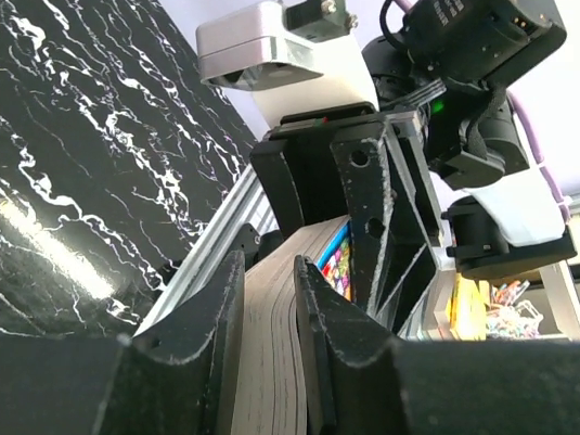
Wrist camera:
How far are pixel <146, 104> and pixel <533, 17> from each other?
a. 54.8 cm b. 30.4 cm
a
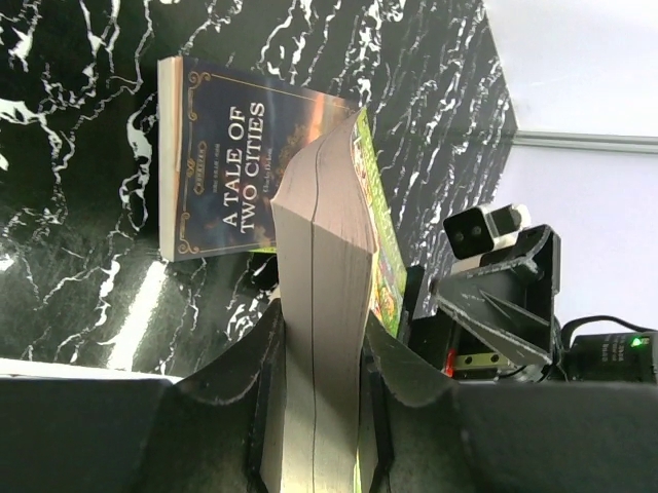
How far are pixel <61, 475> and pixel <29, 86> from each other?
a. 29.6 cm b. 15.1 cm c. 21.1 cm d. 41.5 cm
a
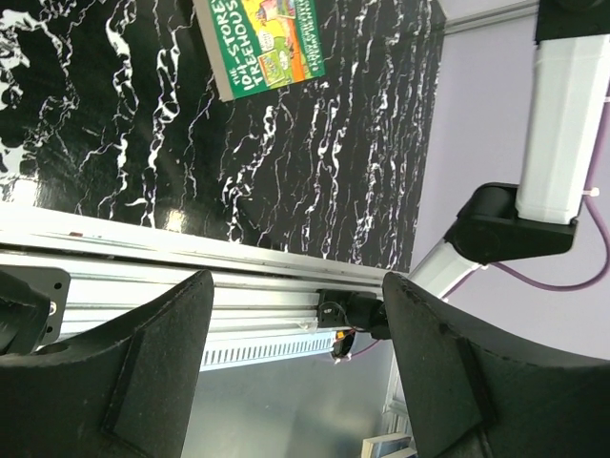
How far are pixel <538, 142> and pixel <582, 128> from each other?
a. 1.6 cm b. 2.4 cm c. 1.1 cm d. 3.7 cm
d
